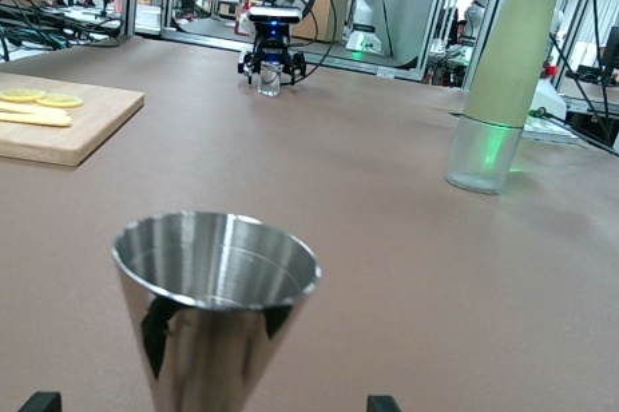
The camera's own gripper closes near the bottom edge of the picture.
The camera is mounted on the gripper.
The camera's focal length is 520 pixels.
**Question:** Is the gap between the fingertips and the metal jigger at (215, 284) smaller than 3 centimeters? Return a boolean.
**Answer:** false

